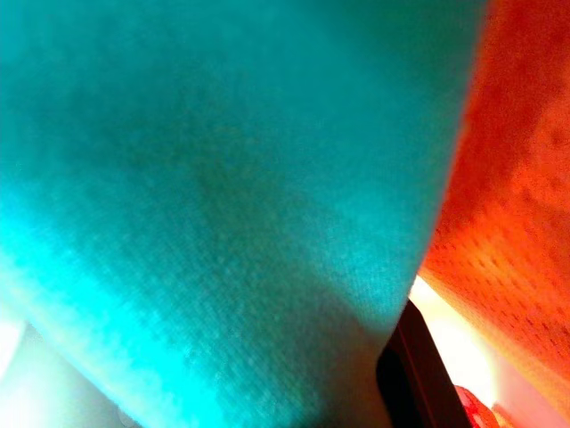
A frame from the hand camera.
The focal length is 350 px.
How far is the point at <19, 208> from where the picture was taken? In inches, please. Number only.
1.6
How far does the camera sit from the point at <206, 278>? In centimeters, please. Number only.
4.9
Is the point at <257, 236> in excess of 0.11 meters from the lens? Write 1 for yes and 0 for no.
0
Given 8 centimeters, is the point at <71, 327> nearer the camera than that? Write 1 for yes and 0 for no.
1
